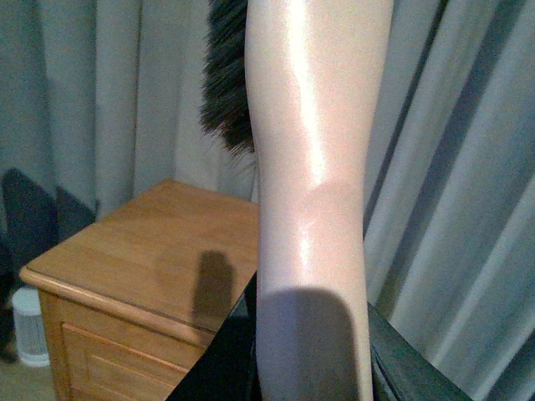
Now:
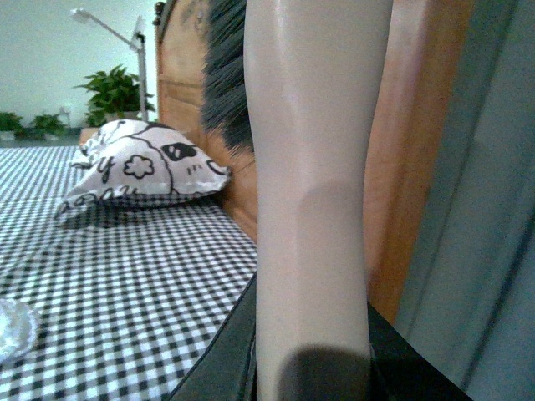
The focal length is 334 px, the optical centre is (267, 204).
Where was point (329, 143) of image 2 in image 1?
moved
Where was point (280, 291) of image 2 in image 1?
moved
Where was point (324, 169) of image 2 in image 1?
moved
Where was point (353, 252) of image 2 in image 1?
moved
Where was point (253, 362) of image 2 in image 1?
on the gripper
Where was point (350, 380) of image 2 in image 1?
on the gripper
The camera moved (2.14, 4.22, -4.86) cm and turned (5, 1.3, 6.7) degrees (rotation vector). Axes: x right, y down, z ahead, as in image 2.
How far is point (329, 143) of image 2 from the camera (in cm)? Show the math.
Same point in image 1: it moved, so can't triangulate
Depth by eye ≈ 7.1 cm
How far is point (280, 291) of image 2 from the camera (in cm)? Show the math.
Same point in image 1: it moved, so can't triangulate
Depth by eye ≈ 6.9 cm
